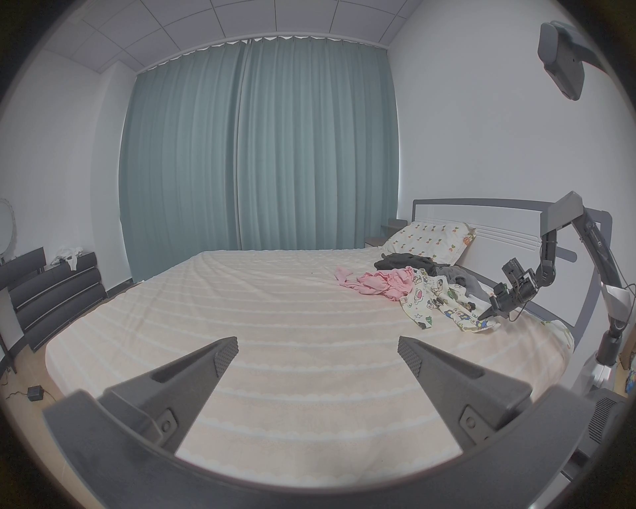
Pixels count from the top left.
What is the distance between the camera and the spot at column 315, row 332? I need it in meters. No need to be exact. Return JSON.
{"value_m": 0.47}
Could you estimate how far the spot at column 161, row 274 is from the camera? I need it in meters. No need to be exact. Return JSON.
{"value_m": 0.85}
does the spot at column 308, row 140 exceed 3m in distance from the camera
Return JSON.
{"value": false}
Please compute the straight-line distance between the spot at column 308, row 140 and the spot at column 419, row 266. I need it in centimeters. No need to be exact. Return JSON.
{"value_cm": 148}
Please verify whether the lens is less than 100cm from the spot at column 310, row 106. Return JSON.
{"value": false}
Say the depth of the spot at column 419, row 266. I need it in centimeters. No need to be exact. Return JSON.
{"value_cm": 73}
